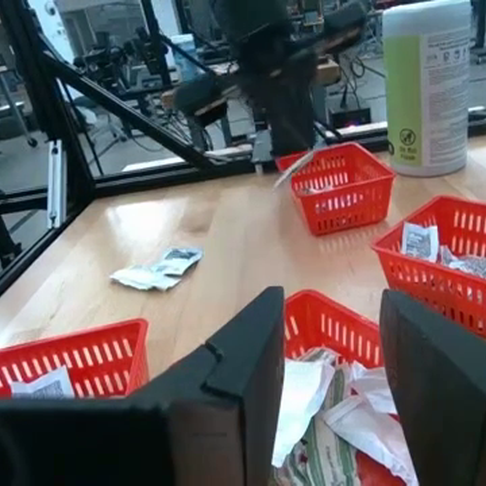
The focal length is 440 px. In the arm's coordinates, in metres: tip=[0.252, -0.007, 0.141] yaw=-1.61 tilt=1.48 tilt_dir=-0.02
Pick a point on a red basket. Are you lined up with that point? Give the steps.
Red basket: pixel (342, 189)
Going straight down, the gripper lands: below the image
Error right in the image ≈ 0.027 m
Error up in the image ≈ 0.364 m
Image right, in the arm's axes = (cos(yaw), sin(yaw)) = (cos(-1.61), sin(-1.61)) = (-0.039, -0.999)
Image up, in the arm's axes = (-sin(yaw), cos(yaw)) = (0.999, -0.039)
Move = error right × image right + error up × image up = 0.027 × (-0.039, -0.999) + 0.364 × (0.999, -0.039) = (0.363, -0.041) m
Goal = tip + move = (0.252, -0.007) + (0.363, -0.041) = (0.615, -0.048) m
Length of the move = √(0.363² + (-0.041)²) = 0.365 m
Lined up (within 0.02 m)? 0.365 ≥ 0.02, so no
